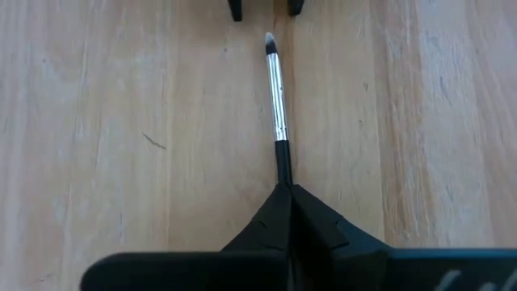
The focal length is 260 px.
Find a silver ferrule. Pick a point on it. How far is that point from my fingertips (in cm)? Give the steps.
Where the fingertips would meet: at (284, 195), depth: about 11.0 cm
Silver ferrule: at (273, 61), depth: about 11.1 cm
Forward = object depth - fingertip depth = 11.1 - 11.0 = 0.1 cm
Right of the fingertips: about -0.4 cm
Down from the fingertips: about -5.7 cm
Straight-line distance = sqrt(forward^2 + right^2 + down^2) = sqrt(0.1^2 + (-0.4)^2 + (-5.7)^2) = 5.7 cm
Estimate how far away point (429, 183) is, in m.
0.111
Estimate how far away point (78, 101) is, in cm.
11.6
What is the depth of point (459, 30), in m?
0.117
